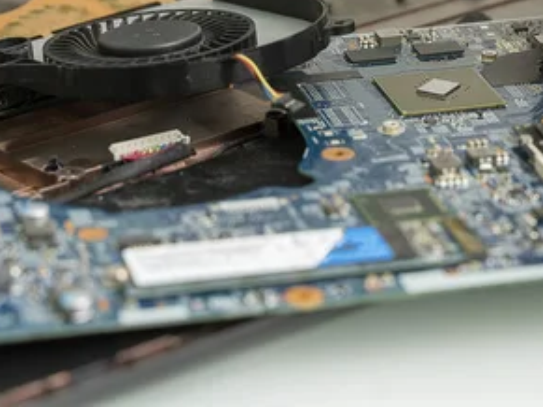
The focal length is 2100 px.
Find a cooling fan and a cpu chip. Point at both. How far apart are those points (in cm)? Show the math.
Cooling fan: at (159, 47), depth ≈ 47.1 cm
Cpu chip: at (439, 92), depth ≈ 48.4 cm
Offset in the image plane ≈ 6.4 cm
Depth offset = 48.4 - 47.1 = 1.3 cm
Total distance = √(offset in the image plane² + depth offset²) = √(6.4² + 1.3²) = 6.5 cm
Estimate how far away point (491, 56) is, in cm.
50.9
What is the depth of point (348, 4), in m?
0.574
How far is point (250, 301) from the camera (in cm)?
40.7
